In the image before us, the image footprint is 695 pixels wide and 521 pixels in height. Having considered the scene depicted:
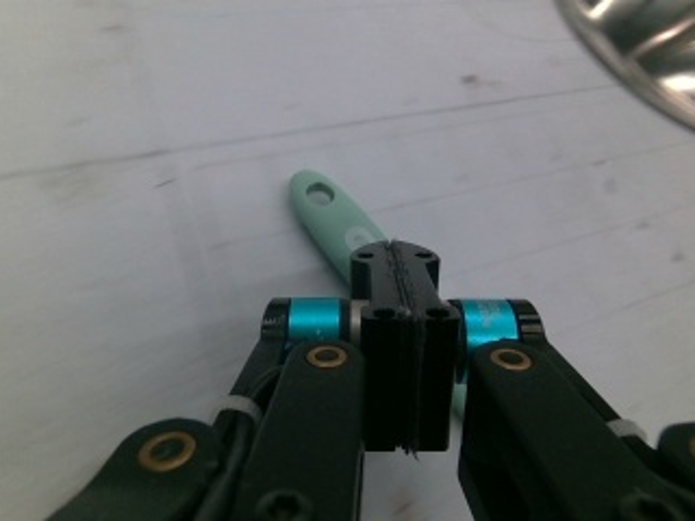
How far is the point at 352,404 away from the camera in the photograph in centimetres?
6.0

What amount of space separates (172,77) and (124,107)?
0.70 inches

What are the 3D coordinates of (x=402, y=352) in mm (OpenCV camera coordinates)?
(9, 15, 76)

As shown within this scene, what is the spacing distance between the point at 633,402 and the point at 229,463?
11.7cm

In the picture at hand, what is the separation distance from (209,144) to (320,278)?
5.1cm

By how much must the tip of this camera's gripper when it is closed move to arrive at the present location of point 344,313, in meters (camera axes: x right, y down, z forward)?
(-0.010, 0.002, -0.032)

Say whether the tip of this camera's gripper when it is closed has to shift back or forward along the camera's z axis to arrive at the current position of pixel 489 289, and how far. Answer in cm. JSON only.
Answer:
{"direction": "forward", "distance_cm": 2.0}

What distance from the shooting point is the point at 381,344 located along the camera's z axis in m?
0.076

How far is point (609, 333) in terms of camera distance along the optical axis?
0.444 feet

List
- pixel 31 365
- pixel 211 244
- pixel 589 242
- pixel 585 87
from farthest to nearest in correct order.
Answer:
pixel 585 87 > pixel 589 242 > pixel 211 244 > pixel 31 365

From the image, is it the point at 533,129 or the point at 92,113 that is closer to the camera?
the point at 92,113

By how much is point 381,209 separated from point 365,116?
0.115 ft

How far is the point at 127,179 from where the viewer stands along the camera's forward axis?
4.87 inches

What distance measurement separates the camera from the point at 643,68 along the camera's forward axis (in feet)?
0.622

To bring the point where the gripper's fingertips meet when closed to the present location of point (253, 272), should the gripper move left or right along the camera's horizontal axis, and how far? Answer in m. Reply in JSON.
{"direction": "left", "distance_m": 0.033}

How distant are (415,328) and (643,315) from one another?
0.336 feet

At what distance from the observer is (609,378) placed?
129mm

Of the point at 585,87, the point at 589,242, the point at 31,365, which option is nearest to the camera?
the point at 31,365

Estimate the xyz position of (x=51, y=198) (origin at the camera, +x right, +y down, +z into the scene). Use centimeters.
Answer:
(-7.4, -1.5, 11.7)

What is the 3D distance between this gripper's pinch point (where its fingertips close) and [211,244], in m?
0.046

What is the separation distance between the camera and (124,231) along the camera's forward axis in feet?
0.385

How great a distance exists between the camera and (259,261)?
12.2 cm

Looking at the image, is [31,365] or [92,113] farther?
[92,113]

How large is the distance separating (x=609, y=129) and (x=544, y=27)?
5.4 cm

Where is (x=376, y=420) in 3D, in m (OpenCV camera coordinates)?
(0.005, 0.027, 0.078)

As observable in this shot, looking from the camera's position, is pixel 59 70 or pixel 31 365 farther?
pixel 59 70

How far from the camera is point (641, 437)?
0.060 metres
